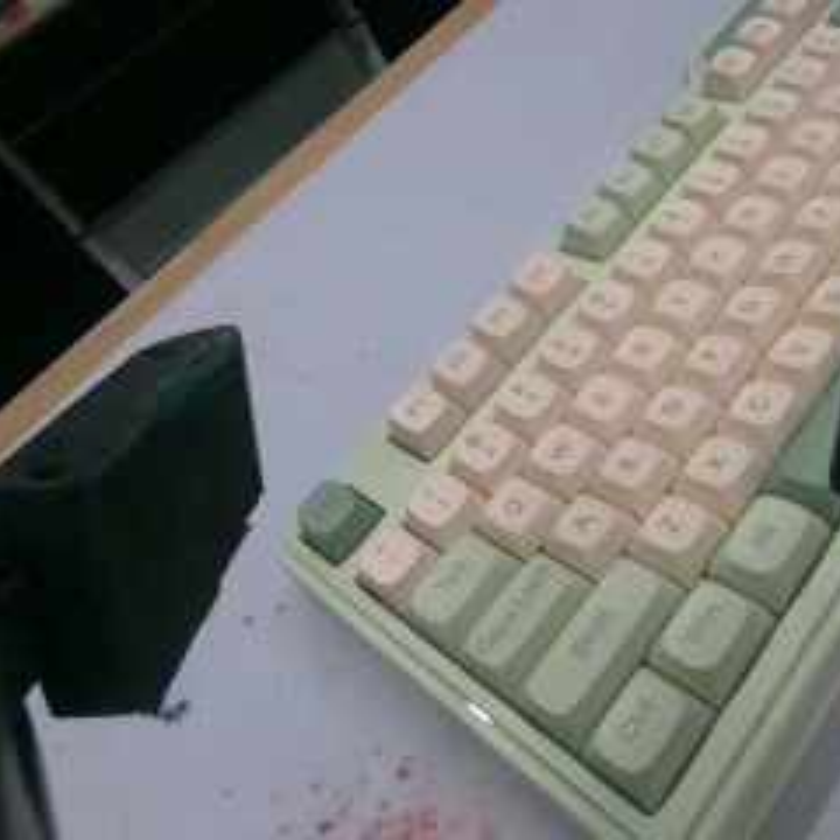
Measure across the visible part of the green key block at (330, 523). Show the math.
Real span ≈ 1.8 cm
Opposite edges: (312, 546), (354, 495)
Span in the image = √((354 − 312)² + (546 − 495)²) = 66 px
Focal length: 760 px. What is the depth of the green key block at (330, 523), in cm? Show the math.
Depth = focal length × real span / span in the image = 760 × 1.8 / 66 = 20.7 cm
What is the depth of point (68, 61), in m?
1.402
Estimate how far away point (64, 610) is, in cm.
6.9
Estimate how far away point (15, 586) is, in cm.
6.6
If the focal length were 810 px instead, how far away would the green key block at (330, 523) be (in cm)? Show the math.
Depth = focal length × real span / span in the image = 810 × 1.8 / 66 = 22.1 cm
